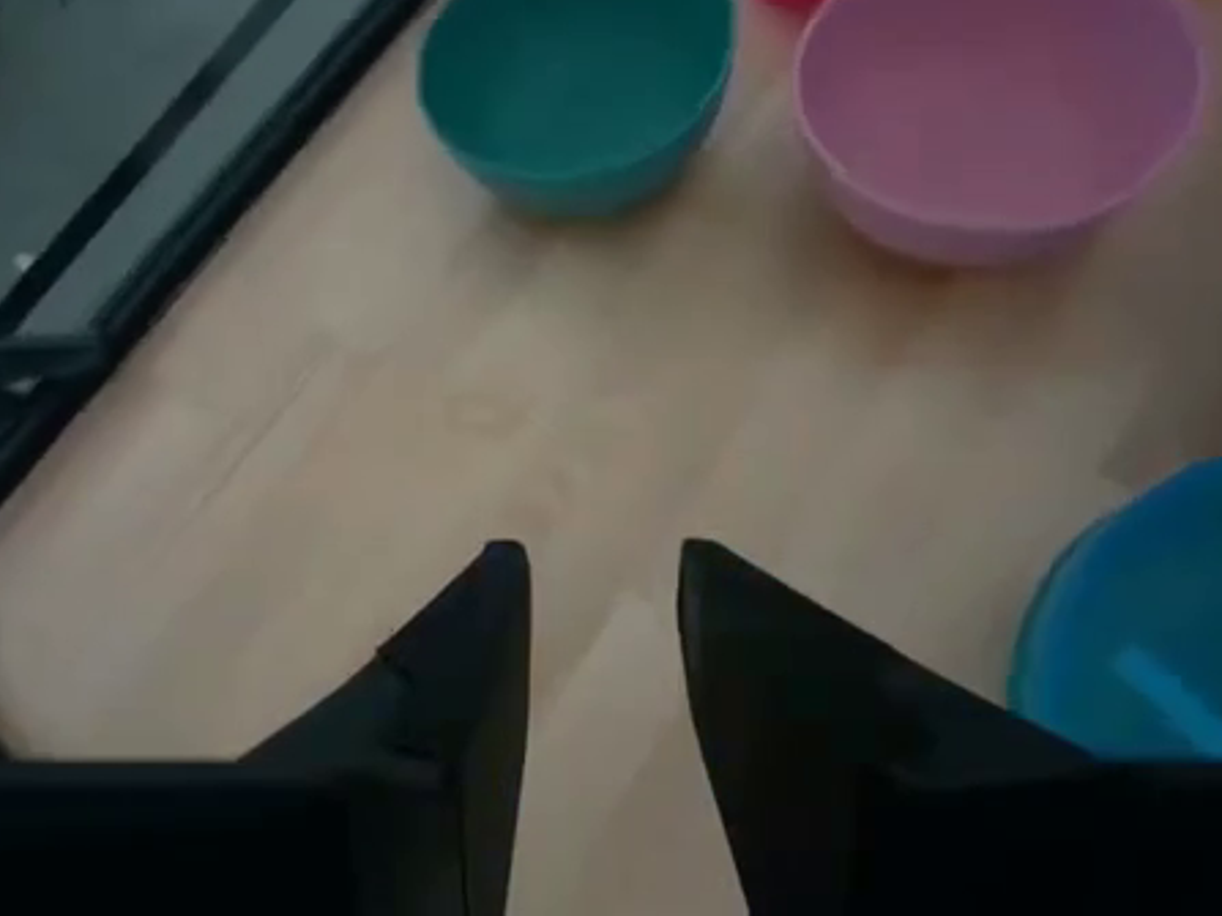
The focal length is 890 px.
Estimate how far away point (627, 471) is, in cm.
39.8
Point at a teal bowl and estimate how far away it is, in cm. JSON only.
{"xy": [575, 53], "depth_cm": 46.4}
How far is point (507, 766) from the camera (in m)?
0.081
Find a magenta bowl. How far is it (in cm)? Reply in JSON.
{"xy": [1001, 56], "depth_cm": 39.8}
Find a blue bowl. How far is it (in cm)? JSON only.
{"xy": [1160, 671], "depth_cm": 27.5}
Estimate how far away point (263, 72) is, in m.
1.652
